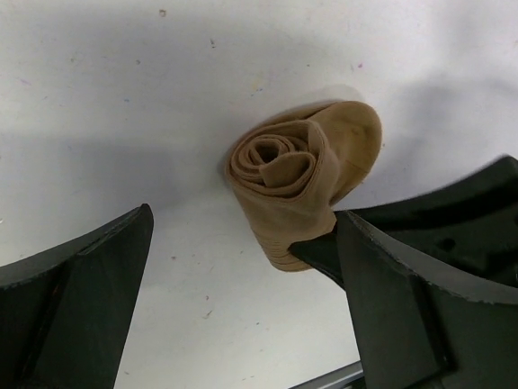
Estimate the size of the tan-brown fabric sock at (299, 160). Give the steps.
Actual size ≈ 8.9 cm
Opposite edges: (254, 234), (337, 101)
Size in the image = √((337 − 254)² + (234 − 101)²) = 157 px
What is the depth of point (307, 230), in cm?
18.1
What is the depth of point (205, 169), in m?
0.188
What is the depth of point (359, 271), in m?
0.118
